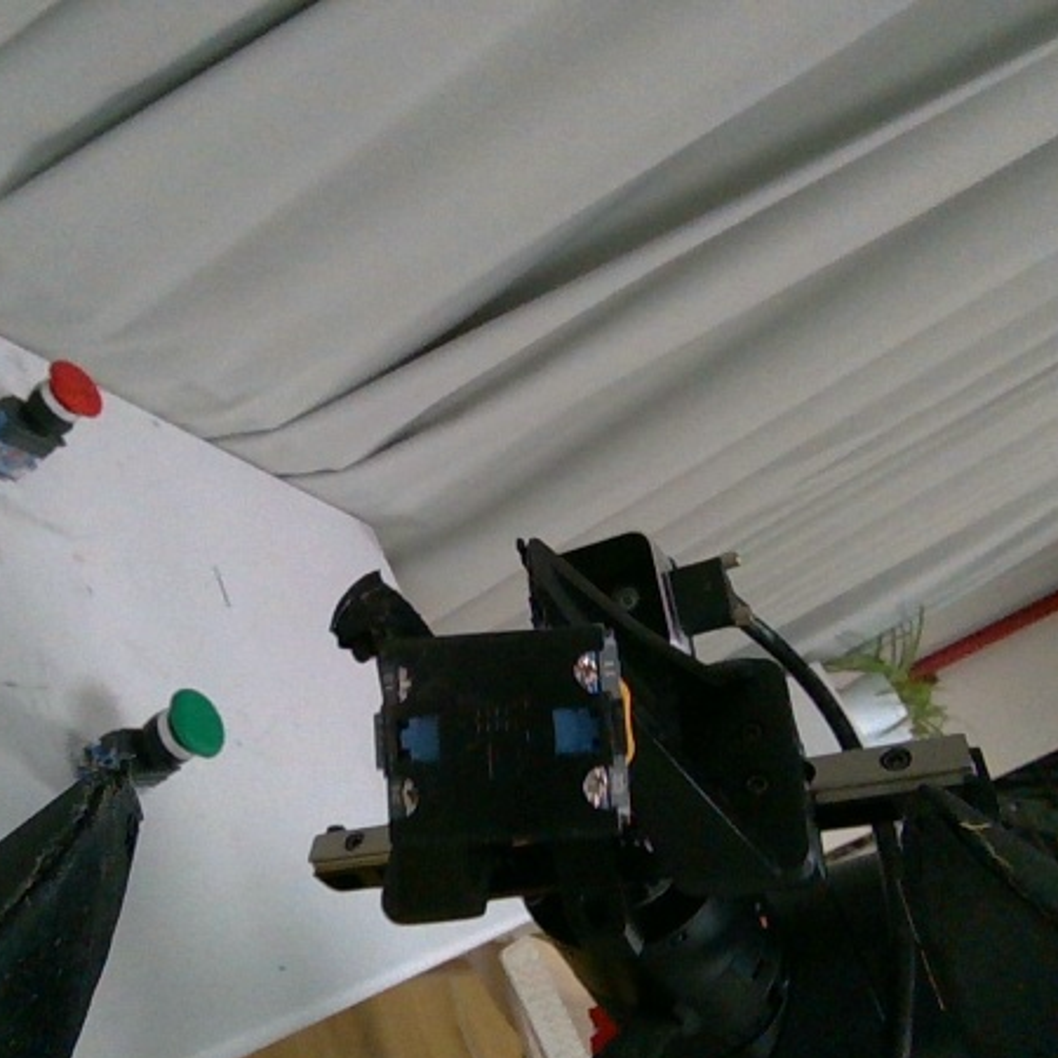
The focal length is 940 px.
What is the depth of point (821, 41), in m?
0.62
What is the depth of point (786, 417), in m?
1.09
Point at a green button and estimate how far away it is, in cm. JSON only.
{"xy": [165, 734], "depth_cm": 47.0}
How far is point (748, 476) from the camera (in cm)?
116.9
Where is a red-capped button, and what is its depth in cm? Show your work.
Position in the image: (36, 419)
Endpoints: (15, 396), (53, 453)
Size in the image = sqrt((53 - 15)^2 + (453 - 396)^2) = 69 px
Physical size: about 3.8 cm
Distance = focal length * physical size / size in the image = 940 * 3.8 / 69 = 51.8 cm
